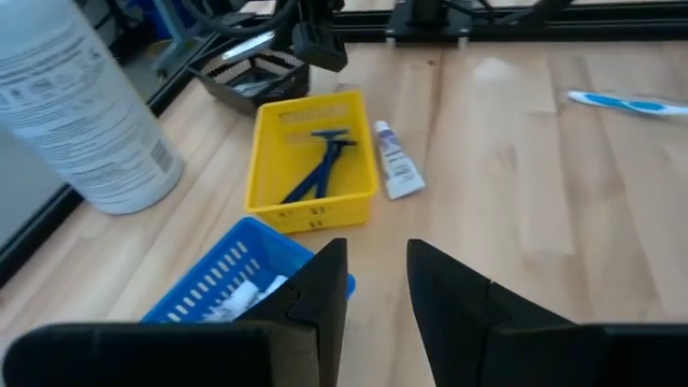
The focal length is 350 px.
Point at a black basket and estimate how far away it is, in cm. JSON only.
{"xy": [254, 81], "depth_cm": 52.8}
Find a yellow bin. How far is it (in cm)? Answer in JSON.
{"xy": [287, 149], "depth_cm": 40.8}
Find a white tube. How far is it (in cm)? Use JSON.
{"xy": [404, 182], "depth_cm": 34.8}
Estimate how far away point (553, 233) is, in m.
0.30
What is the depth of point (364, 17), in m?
0.58
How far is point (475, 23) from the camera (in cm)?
51.4
